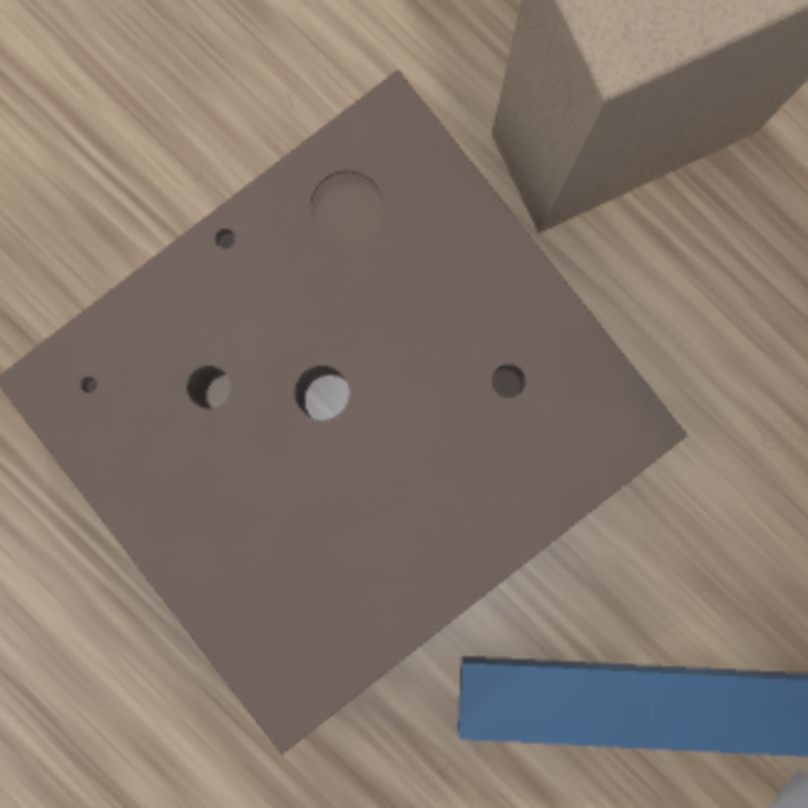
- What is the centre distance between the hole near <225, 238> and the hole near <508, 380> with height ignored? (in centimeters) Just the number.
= 9.9
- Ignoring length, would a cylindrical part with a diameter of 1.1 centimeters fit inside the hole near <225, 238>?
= No.
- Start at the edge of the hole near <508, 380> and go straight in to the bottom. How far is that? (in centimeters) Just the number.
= 2.0
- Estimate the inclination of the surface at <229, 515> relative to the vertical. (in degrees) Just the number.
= 90
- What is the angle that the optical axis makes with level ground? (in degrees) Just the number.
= 87
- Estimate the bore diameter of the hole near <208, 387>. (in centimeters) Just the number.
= 1.4
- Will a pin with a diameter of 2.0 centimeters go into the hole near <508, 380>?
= No.
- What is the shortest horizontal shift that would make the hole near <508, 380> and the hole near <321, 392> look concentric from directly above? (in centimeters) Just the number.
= 5.8
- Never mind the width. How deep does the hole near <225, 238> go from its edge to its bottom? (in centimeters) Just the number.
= 0.8
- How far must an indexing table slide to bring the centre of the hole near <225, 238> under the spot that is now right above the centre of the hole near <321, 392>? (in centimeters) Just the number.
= 5.7
